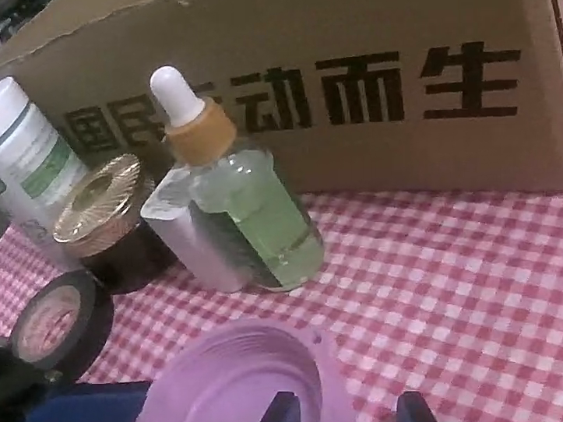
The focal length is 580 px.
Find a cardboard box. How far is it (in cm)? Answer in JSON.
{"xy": [385, 5], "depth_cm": 16.0}
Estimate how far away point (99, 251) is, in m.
0.243
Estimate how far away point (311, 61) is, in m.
0.189
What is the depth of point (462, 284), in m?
0.193
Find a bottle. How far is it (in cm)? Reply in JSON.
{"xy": [265, 230], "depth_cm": 20.1}
